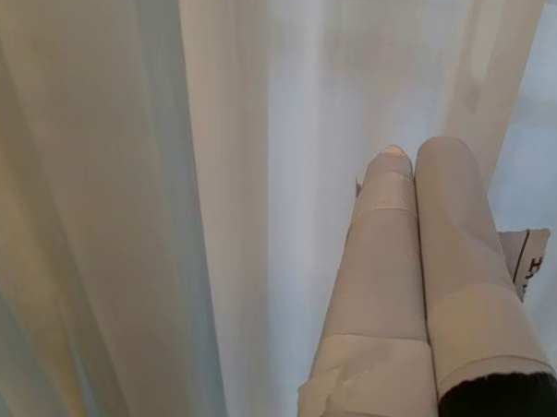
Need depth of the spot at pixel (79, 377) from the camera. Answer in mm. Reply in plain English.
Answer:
Roughly 802 millimetres.
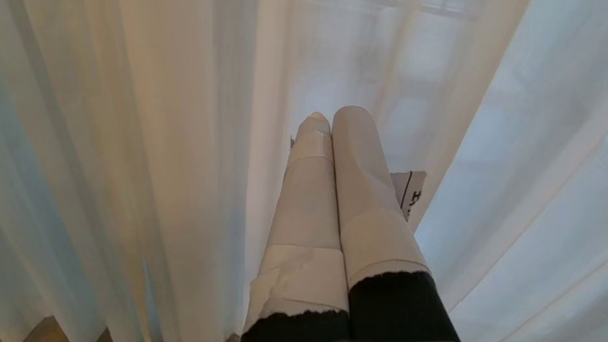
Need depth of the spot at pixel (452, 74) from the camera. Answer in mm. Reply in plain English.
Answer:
Roughly 470 millimetres.
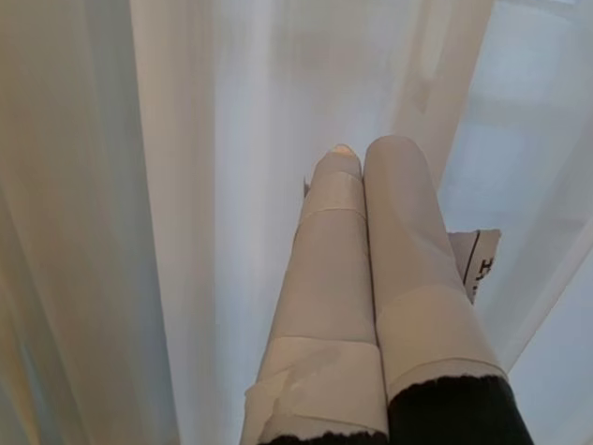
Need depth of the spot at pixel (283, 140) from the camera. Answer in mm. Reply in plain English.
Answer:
Roughly 541 millimetres.
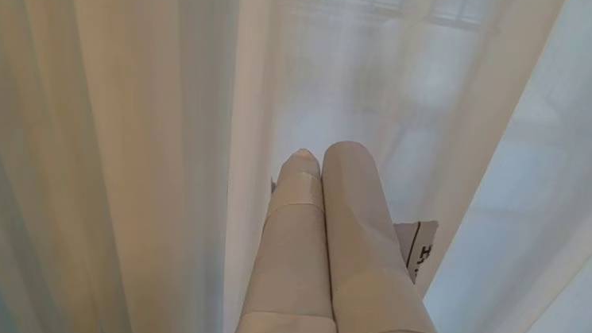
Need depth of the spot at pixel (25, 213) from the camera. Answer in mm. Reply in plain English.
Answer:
Roughly 532 millimetres.
